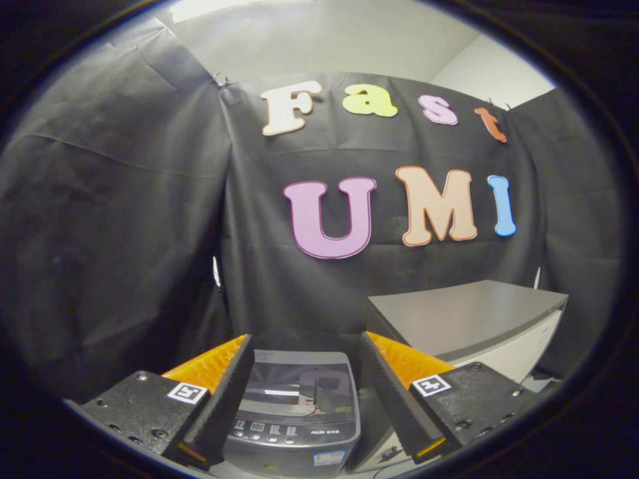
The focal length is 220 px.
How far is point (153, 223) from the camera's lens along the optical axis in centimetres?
38.2

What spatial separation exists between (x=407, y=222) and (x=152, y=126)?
31.98 inches

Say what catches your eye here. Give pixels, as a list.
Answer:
- washing machine (295,416)

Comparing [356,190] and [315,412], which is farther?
[356,190]

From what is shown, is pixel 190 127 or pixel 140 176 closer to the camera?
pixel 140 176

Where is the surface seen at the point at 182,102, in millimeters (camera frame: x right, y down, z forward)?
(-408, -493, 436)

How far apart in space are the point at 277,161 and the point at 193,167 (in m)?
0.306

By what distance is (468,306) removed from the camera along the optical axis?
0.313 metres

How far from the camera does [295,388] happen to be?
408 mm

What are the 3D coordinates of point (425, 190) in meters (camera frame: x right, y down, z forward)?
(0.356, -0.191, 0.660)

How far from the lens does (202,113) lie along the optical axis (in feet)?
1.804

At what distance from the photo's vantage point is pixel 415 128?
2.310 ft

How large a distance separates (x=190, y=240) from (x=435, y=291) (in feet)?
2.080

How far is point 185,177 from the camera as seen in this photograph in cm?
49.7

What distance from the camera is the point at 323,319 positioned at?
0.723m

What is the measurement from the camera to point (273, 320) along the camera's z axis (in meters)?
0.727

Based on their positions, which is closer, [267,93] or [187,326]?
[187,326]

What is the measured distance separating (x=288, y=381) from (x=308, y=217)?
577 millimetres
